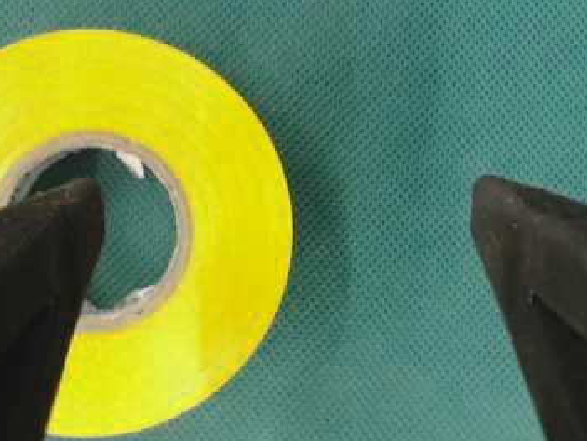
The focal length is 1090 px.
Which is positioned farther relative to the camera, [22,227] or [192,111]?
[192,111]

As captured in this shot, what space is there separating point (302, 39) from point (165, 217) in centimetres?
4.5

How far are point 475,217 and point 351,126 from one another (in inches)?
2.70

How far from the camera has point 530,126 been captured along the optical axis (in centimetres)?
22.1

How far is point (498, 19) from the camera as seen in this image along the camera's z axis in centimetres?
22.0

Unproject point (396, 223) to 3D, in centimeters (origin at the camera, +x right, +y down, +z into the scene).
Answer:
(2.0, 0.1, 21.9)

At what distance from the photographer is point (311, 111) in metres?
0.22

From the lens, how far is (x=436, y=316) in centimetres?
22.0

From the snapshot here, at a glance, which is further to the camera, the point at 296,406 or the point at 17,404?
the point at 296,406

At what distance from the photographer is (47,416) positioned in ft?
0.43

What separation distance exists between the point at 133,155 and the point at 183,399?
46mm

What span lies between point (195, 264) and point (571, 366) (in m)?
0.09

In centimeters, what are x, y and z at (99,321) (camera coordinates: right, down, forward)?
(-3.6, 1.9, 20.0)

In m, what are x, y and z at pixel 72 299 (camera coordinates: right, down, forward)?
(-0.029, 0.010, 0.141)

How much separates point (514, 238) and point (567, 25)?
0.10m

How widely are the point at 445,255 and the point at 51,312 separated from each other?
105mm

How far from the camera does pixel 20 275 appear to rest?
0.12 m

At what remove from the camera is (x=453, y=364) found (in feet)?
0.72

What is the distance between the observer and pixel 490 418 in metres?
0.22

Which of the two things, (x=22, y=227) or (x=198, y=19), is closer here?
(x=22, y=227)

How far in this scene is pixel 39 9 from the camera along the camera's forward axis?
0.693 ft
